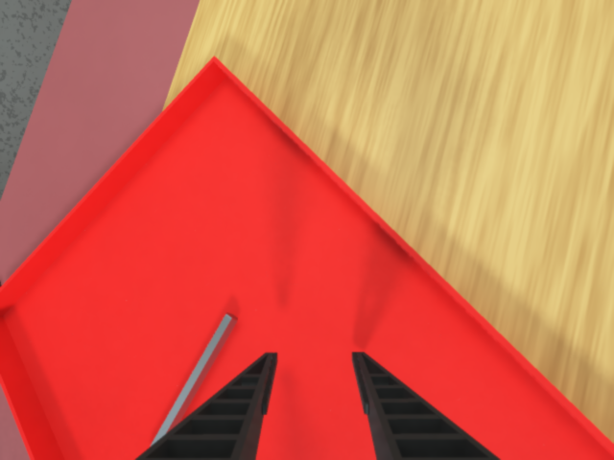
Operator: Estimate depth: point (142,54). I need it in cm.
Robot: Close to 24.1cm.
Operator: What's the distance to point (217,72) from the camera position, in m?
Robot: I'd estimate 0.204m.
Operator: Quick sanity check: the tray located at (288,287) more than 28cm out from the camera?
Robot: no
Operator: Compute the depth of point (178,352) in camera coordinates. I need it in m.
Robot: I'd estimate 0.186m.
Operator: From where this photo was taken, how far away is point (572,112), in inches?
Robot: About 6.0in from the camera.
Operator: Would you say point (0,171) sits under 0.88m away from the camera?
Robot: yes
